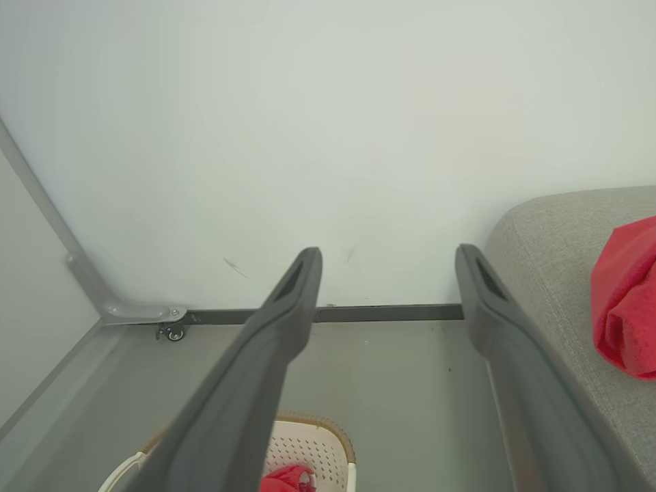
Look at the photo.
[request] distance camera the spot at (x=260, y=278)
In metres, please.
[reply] 0.771 metres
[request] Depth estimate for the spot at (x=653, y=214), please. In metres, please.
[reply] 0.339 metres
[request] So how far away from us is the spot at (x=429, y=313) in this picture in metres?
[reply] 0.730 metres
